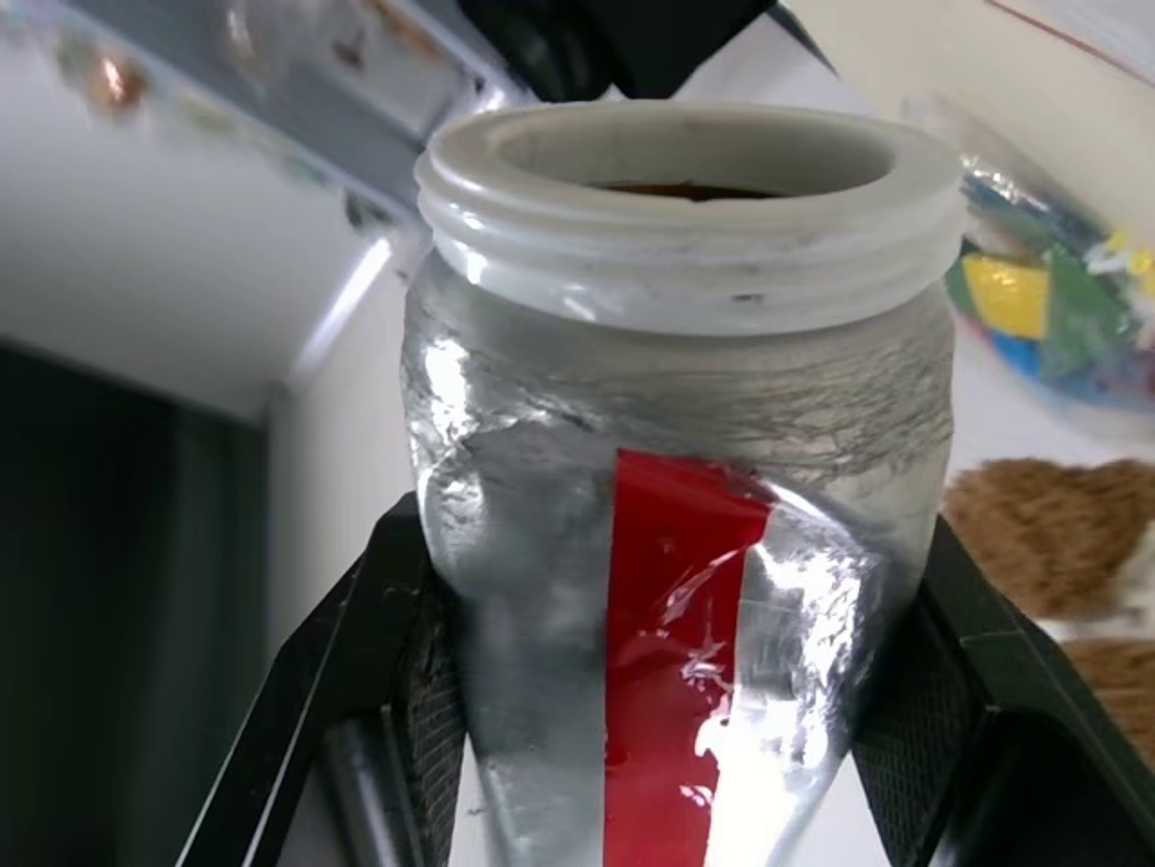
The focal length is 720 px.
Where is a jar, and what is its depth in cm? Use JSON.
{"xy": [708, 383], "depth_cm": 5.3}
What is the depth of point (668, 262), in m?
0.051
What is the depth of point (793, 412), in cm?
5.4
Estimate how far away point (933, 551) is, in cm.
7.1
